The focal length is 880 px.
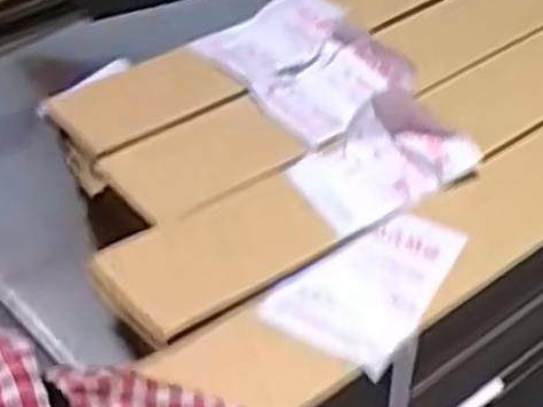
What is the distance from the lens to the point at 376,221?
20.37 inches

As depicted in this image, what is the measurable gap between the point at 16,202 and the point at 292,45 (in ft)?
1.73

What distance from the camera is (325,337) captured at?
0.46 m

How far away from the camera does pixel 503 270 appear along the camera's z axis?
48.5 centimetres

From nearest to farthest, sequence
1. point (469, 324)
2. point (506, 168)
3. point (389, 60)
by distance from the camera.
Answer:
1. point (469, 324)
2. point (506, 168)
3. point (389, 60)

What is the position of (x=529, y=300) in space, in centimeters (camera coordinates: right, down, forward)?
(16.2, 6.0, 53.3)

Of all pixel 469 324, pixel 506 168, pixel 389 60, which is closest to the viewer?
pixel 469 324

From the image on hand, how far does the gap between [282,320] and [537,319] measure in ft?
0.65

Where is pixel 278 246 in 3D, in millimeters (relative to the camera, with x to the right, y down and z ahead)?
(5, 25, 503)

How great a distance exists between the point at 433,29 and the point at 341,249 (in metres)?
0.24

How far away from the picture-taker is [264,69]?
2.027 ft

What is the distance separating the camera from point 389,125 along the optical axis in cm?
55.3

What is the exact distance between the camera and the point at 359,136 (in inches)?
21.98

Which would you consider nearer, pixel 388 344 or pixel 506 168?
pixel 388 344

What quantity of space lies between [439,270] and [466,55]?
208 mm

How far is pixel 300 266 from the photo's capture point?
1.628 feet

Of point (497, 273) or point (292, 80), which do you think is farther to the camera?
point (292, 80)

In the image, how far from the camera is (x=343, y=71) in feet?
2.06

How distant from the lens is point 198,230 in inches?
20.04

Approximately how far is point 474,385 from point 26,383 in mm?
358

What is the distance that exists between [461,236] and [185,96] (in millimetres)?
209

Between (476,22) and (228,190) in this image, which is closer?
(228,190)

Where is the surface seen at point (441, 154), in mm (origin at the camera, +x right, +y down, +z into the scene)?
(107, -30, 544)
